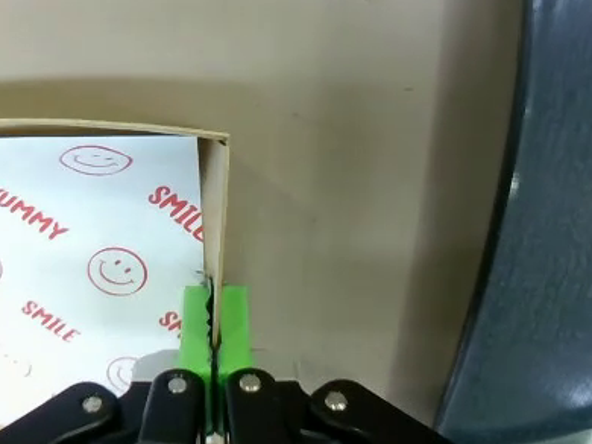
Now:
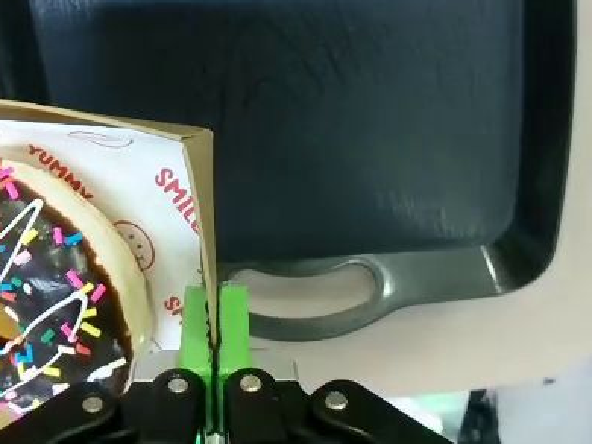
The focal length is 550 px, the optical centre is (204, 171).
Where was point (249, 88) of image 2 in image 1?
out of view
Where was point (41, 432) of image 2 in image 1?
on the gripper
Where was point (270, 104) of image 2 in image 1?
out of view
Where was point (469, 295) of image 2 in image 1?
out of view
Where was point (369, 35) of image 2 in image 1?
out of view
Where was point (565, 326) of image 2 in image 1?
out of view
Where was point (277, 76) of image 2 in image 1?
out of view
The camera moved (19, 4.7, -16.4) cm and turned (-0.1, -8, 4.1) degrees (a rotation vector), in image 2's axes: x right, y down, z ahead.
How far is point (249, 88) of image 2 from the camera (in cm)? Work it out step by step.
Same point in image 1: out of view, so can't triangulate
Estimated depth ≈ 27.3 cm
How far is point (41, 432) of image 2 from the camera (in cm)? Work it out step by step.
Same point in image 1: it moves with the camera, so can't triangulate
Estimated depth ≈ 8.8 cm
